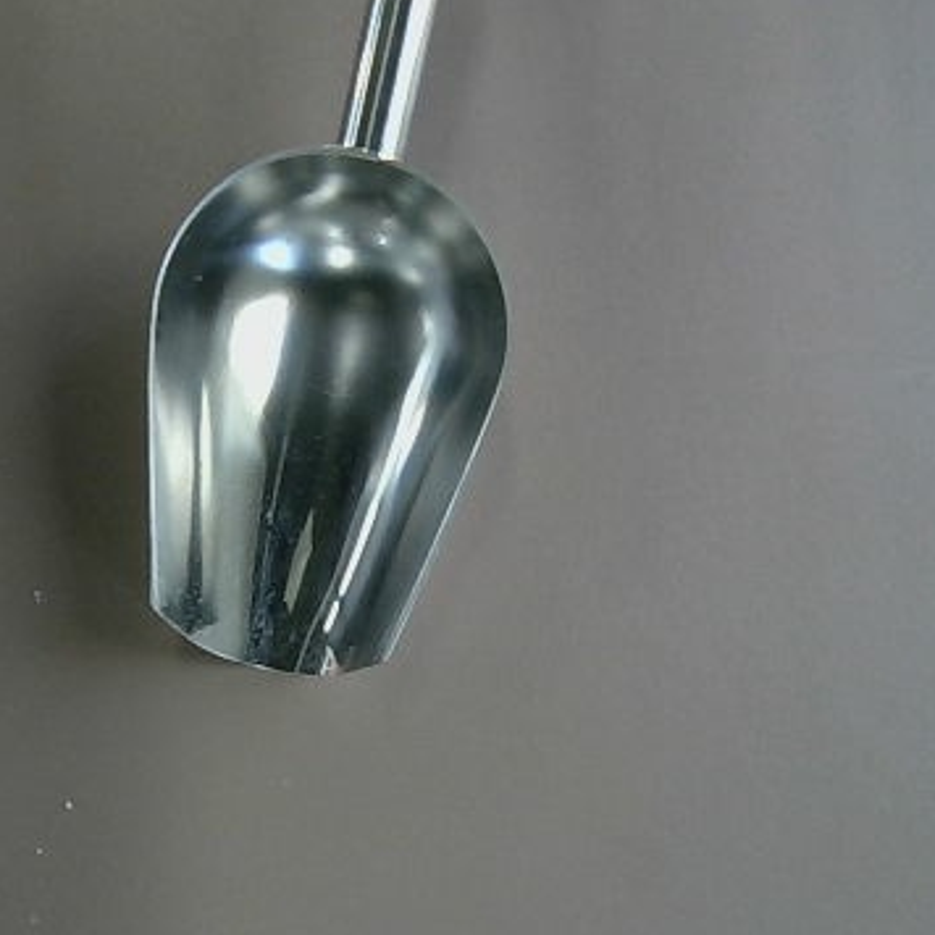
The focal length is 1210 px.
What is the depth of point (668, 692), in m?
0.363
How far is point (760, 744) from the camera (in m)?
0.363
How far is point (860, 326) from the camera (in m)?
0.365
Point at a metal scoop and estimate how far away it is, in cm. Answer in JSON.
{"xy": [326, 332], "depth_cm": 34.2}
